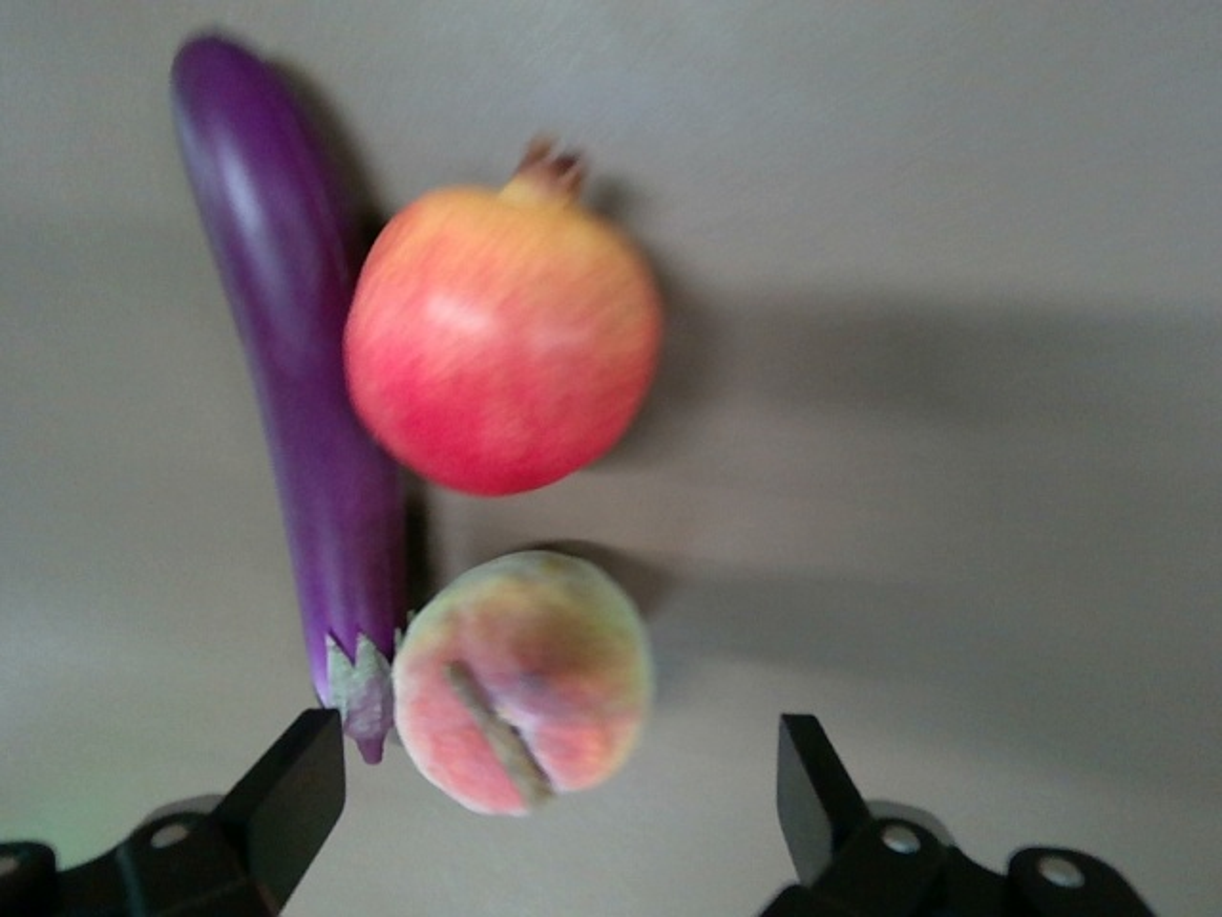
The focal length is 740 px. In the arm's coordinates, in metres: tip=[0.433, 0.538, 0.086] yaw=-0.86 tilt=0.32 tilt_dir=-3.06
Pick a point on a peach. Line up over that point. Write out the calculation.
Peach: pixel (524, 667)
Spot straight below the gripper: (605, 620)
Offset right in the image ≈ -0.019 m
Offset up in the image ≈ -0.007 m
Image right, in the arm's axes = (cos(yaw), sin(yaw)) = (cos(-0.86), sin(-0.86)) = (0.652, -0.758)
Image up, in the arm's axes = (-sin(yaw), cos(yaw)) = (0.758, 0.652)
Move = offset right × image right + offset up × image up = -0.019 × (0.652, -0.758) + (-0.007) × (0.758, 0.652) = (-0.018, 0.010) m
Target = tip + move = (0.433, 0.538) + (-0.018, 0.010) = (0.415, 0.548) m
Length of the move = √((-0.018)² + 0.010²) = 0.021 m
Lined up to begin with (within 0.02 m)? 0.021 ≥ 0.02, so no
